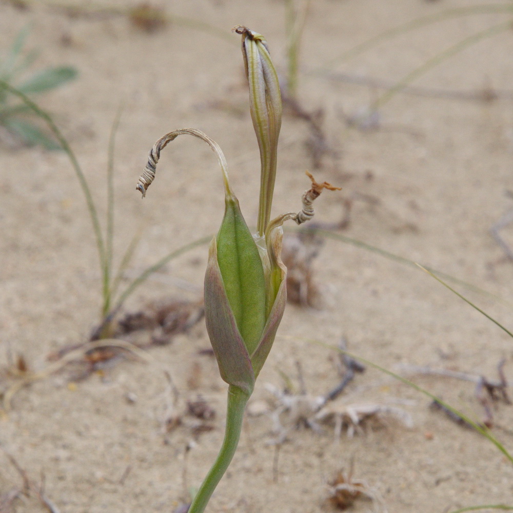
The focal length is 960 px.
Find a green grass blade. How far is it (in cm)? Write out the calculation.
Location: (109, 217)
Endpoints: (106, 314), (120, 106)
Apparent size = sqrt((120 - 106)^2 + (314 - 106)^2) = 208 px
True size: about 7.7 cm
Depth = focal length * true size / apparent size = 960 * 7.7 / 208 = 35.5 cm
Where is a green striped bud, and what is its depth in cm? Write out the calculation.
Location: (234, 244)
Endpoints: (242, 390), (255, 34)
Apparent size = sqrt((255 - 242)^2 + (390 - 34)^2) = 356 px
True size: about 8.3 cm
Depth = focal length * true size / apparent size = 960 * 8.3 / 356 = 22.4 cm
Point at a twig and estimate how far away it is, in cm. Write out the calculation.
Location: (348, 374)
Endpoints: (333, 400), (347, 341)
Apparent size = sqrt((347 - 333)^2 + (400 - 341)^2) = 61 px
True size: about 2.2 cm
Depth = focal length * true size / apparent size = 960 * 2.2 / 61 = 34.6 cm
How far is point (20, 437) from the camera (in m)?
0.323
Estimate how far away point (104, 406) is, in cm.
33.9
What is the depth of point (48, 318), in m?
0.379
